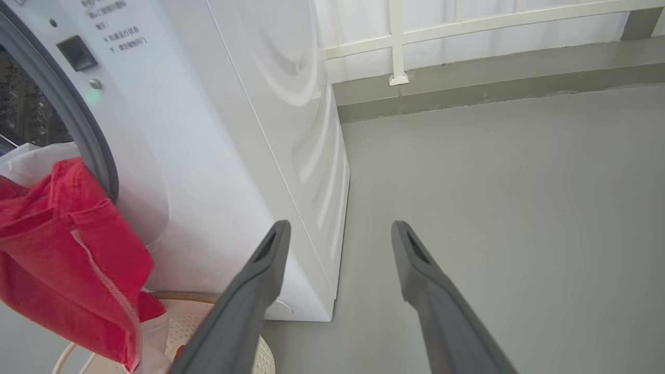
Pixel 282,77 is at a depth of 315mm.
Pixel 125,30 is at a depth of 153mm.
Pixel 348,288 is at a depth of 525mm.
Pixel 481,69 is at a depth of 993mm.
Pixel 149,212 is at a depth of 304mm.
Pixel 364,215 is at a depth of 667mm.
The depth of pixel 400,359 is 412mm.
